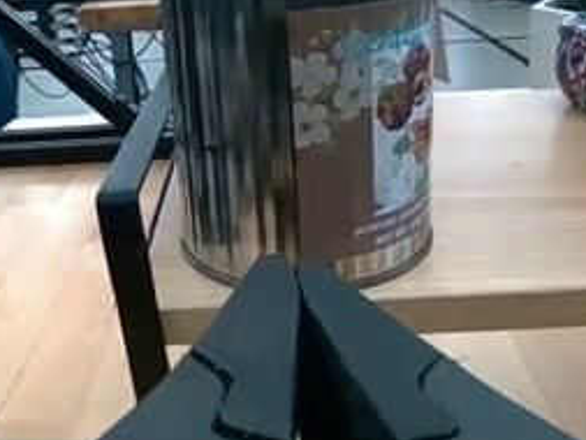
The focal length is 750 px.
From the camera's viewpoint, the closer of the table @ 10,239 and the silver holder @ 299,100 is the silver holder.
From the silver holder @ 299,100 to the spot at 438,290 it is 6.2 centimetres.
The depth of the spot at 438,290 is 19.8 centimetres.
The table @ 10,239 and the spot at 24,272 sit about 6.6 centimetres from each other.
The actual distance between the spot at 355,188 and the spot at 392,239 is close to 2.1 centimetres.
